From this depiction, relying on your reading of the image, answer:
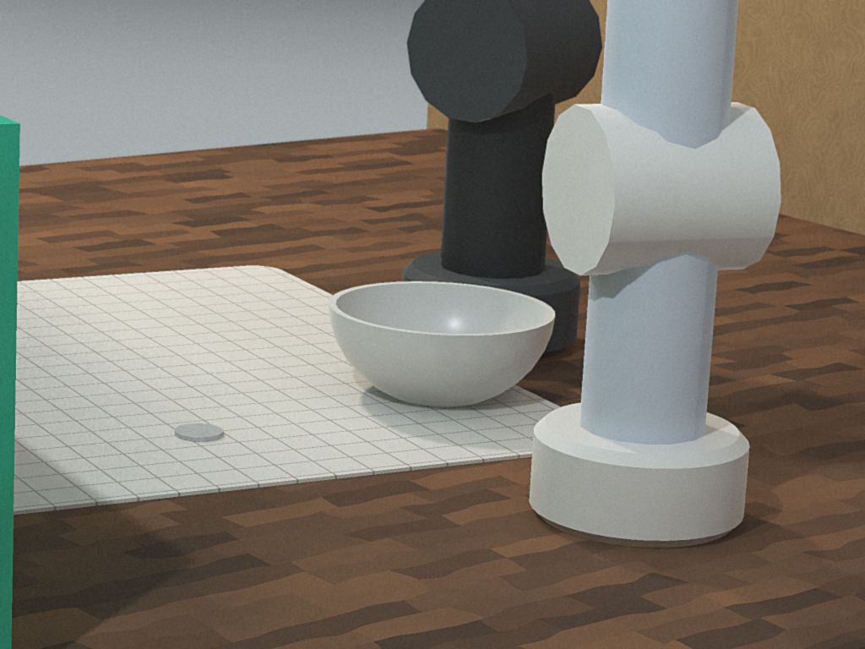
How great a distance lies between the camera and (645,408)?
0.98 metres

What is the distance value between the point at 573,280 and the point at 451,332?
0.244ft

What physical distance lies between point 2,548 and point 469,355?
34.1 centimetres

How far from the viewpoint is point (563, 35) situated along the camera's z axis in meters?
1.21

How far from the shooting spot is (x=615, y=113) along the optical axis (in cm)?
96.4

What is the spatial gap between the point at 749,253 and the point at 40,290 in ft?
1.47

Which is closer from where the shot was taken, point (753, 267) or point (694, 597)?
point (694, 597)

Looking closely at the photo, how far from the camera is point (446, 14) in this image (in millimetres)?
1203

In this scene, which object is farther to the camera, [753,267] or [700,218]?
[753,267]

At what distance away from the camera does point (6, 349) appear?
0.80 meters

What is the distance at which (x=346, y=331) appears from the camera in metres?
1.13

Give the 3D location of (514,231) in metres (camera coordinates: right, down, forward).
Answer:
(0.037, -0.042, 1.227)

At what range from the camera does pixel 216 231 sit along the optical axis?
1470 millimetres

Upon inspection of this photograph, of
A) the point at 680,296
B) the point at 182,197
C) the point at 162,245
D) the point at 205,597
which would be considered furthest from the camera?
the point at 182,197

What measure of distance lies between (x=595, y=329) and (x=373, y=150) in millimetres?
758

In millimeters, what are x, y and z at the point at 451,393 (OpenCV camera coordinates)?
(8, 29, 1131)

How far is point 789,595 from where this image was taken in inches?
37.01
